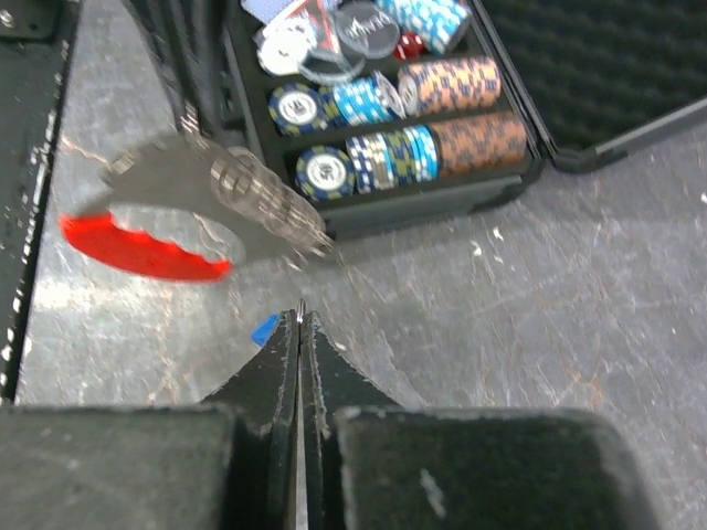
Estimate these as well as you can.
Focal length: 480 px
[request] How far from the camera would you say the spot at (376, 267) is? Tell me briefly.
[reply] Roughly 14.5 inches.
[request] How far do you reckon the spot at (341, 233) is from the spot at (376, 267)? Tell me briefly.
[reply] About 1.6 inches, straight-line.
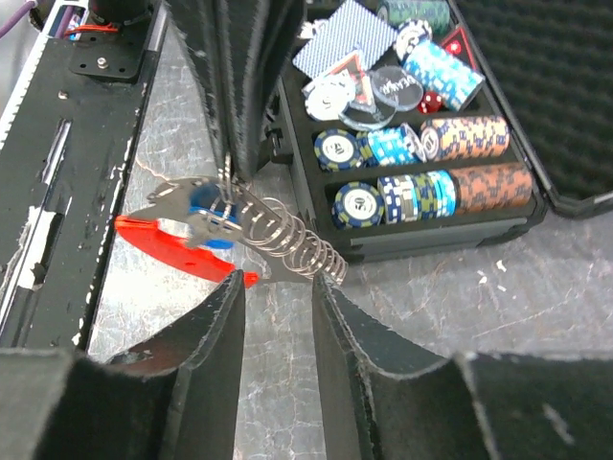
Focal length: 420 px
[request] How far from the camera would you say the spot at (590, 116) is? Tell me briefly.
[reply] Roughly 15.2 inches.
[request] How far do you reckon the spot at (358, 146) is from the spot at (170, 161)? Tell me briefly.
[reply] About 7.0 inches, straight-line.
